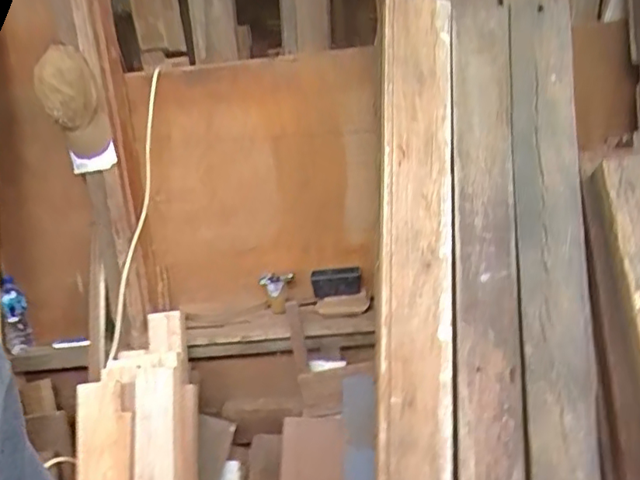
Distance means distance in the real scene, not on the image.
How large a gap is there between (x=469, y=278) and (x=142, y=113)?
882mm

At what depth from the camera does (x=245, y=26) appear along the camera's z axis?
8.700 ft

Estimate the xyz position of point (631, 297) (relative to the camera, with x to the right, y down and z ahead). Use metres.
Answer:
(0.554, 0.103, 0.998)

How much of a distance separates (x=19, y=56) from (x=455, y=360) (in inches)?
47.62

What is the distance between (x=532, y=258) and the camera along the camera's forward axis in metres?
1.077

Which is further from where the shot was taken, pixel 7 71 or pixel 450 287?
pixel 7 71

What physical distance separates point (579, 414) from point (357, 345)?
0.623m

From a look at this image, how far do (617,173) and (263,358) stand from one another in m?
0.985

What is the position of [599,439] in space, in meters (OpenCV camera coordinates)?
(0.513, 0.366, 1.033)

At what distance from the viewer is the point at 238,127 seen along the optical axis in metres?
1.415

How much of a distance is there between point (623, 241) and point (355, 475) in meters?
0.834

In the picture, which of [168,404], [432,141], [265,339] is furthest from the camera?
[265,339]

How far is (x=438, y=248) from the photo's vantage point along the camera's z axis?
42.66 inches

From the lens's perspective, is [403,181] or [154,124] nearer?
[403,181]

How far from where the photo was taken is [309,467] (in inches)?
58.72

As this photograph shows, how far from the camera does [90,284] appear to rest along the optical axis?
1.533 metres

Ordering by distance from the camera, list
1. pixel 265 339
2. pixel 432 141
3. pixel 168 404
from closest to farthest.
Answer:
1. pixel 432 141
2. pixel 168 404
3. pixel 265 339

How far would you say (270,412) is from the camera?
1.556 m

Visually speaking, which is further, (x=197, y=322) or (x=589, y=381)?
(x=197, y=322)

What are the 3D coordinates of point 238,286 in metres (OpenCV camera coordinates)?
(-0.218, 0.123, 1.545)

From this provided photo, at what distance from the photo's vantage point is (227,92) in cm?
141.4

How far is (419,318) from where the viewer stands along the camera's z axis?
3.558ft

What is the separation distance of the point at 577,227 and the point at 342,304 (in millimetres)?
659
